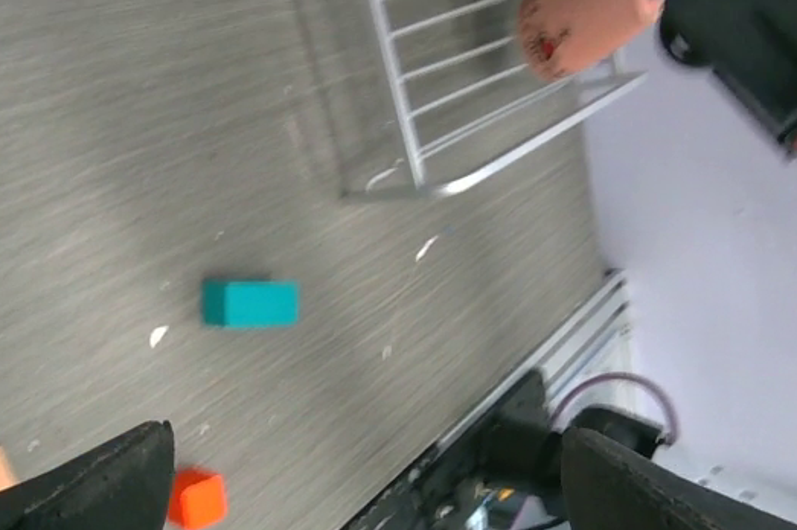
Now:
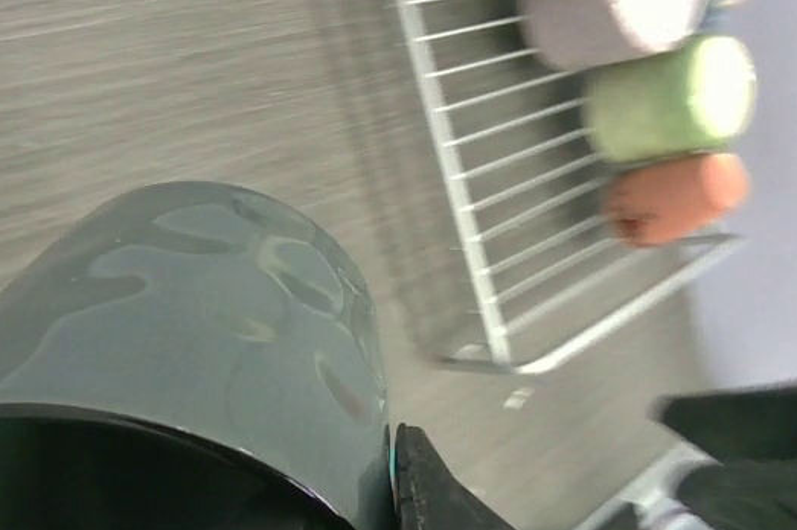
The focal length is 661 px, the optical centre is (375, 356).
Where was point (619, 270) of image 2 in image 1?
[524, 106]
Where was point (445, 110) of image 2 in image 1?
out of view
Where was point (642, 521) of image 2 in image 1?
[547, 389]
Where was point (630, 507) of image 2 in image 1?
[538, 374]
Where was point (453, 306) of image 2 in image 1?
[355, 132]
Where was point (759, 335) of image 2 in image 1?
[653, 193]
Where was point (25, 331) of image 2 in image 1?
moved
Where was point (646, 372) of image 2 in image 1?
[550, 229]
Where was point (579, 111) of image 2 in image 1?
out of view
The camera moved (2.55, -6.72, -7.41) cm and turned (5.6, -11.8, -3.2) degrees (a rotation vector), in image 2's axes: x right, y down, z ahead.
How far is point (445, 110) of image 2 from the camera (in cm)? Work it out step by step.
Match in image 1: out of view, so can't triangulate
Depth ≈ 50.5 cm
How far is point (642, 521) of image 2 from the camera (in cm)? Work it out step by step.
Match in image 1: (547, 389)
Lens distortion: small
With the camera's turn undone = (547, 389) rotated by (-5.6, 11.8, 3.2) degrees = (702, 474)
Parallax in x = 702 - 642 = 60 px
Pixels from centre = 702 - 375 = 327 px
Depth = (focal length * move right - pixels from centre * move ahead) / parallax = (661 * 2.55 - 327 * (-7.41)) / 60 = (1685.55 - (-2423.07)) / 60 = 4108.62 / 60 = 68.5 cm
